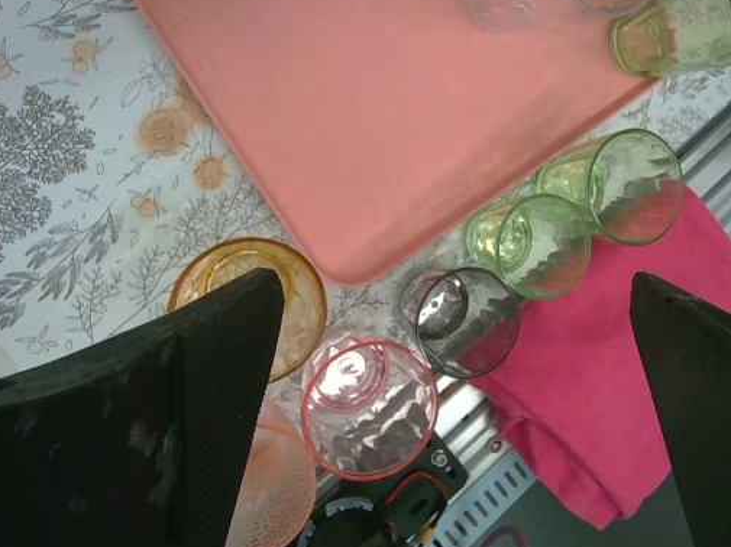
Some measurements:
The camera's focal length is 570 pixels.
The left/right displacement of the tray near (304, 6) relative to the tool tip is 10.8 centimeters to the left.
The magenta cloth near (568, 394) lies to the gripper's right.
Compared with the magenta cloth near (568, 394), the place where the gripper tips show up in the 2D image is higher.
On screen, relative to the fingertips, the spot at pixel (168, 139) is higher.
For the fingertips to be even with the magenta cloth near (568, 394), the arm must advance 8.9 centimeters.
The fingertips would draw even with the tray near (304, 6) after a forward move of 28.7 centimeters.
